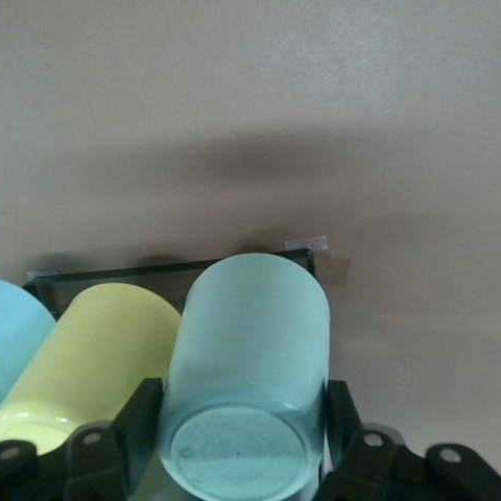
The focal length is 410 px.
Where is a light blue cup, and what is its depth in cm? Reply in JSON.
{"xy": [240, 430], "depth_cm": 12.6}
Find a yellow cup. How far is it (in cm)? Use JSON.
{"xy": [112, 339], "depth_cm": 19.4}
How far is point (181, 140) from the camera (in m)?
0.27
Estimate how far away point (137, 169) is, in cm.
28.3
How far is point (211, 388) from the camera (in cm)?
12.6
